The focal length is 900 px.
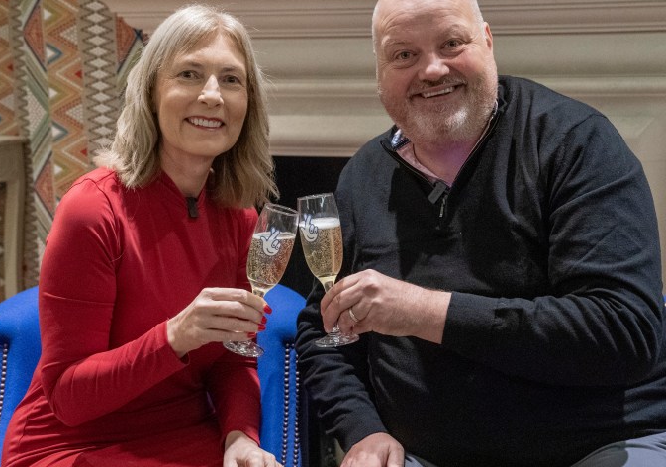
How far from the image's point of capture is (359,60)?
8.11 ft

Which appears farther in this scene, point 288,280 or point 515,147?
point 288,280

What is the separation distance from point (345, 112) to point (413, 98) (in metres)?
0.84

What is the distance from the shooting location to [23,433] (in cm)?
160

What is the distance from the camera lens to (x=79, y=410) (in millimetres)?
1491

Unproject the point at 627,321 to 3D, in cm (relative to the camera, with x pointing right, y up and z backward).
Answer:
(46, -14, -142)

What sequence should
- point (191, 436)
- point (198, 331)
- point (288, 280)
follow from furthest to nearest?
point (288, 280), point (191, 436), point (198, 331)

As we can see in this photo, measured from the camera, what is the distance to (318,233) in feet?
4.63

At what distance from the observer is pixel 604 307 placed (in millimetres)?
1426

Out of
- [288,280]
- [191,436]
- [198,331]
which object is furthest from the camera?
[288,280]

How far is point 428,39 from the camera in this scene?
1.66 metres

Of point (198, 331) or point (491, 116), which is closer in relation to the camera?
point (198, 331)

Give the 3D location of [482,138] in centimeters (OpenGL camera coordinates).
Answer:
(27, 17, -165)

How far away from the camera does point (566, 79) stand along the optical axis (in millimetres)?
2339

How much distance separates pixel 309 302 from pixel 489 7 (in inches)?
38.9

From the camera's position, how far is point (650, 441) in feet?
4.84

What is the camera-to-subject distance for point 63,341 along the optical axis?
1489mm

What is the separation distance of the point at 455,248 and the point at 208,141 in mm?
479

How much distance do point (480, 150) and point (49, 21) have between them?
5.52 ft

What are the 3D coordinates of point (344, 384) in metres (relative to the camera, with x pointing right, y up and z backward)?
(0.02, -0.29, -1.70)

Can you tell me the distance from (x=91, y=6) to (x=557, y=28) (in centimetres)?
137

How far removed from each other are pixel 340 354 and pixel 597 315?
53cm
